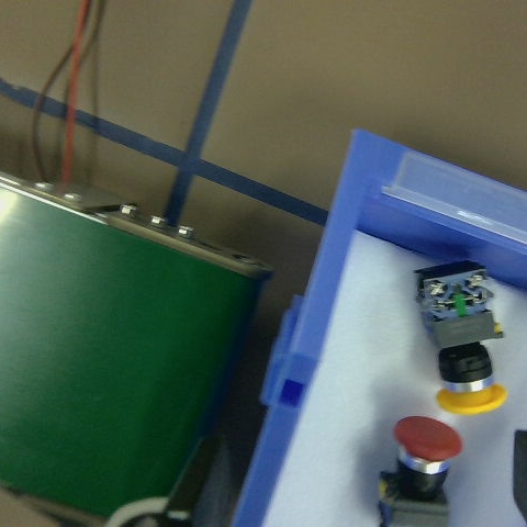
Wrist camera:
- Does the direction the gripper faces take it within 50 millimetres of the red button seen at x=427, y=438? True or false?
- false
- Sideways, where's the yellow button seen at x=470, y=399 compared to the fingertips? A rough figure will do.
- right by 66 millimetres
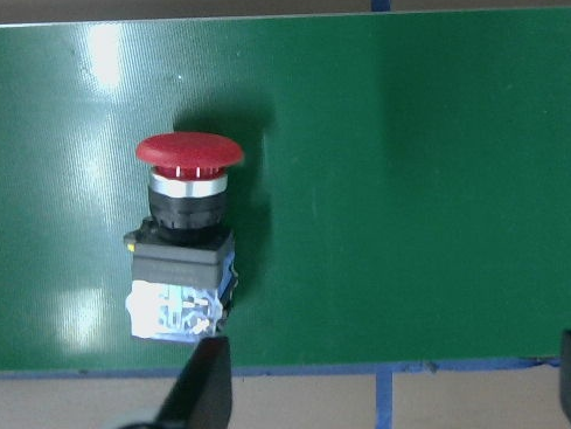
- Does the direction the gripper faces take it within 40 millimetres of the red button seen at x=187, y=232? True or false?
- false
